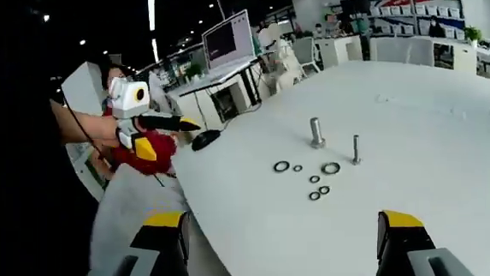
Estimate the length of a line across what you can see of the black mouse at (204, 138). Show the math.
Real size: about 11.0 cm
Opposite edges: (191, 145), (220, 131)
Apparent size = sqrt((220 - 191)^2 + (145 - 131)^2) = 32 px
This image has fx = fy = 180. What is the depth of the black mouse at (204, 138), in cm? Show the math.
Depth = focal length * real size / apparent size = 180 * 11.0 / 32 = 61.9 cm
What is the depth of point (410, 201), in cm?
20.7
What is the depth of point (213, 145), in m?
0.57
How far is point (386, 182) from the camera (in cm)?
25.8
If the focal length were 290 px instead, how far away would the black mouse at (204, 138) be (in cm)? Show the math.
Depth = focal length * real size / apparent size = 290 * 11.0 / 32 = 99.7 cm
